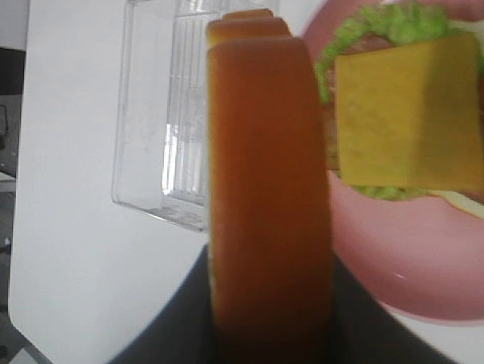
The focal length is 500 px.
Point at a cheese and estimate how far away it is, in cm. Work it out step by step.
Pixel: (407, 99)
Endpoints: (337, 120), (478, 111)
Span in the image = √((478 − 337)² + (120 − 111)²) = 141 px
True span ≈ 8.2 cm
Depth = focal length × true span ÷ span in the image = 500 × 8.2 ÷ 141 = 29.1 cm
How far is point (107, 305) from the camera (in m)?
0.559
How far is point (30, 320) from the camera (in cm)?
69.3
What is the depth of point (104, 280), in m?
0.564
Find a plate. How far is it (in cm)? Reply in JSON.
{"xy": [431, 262], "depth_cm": 29.9}
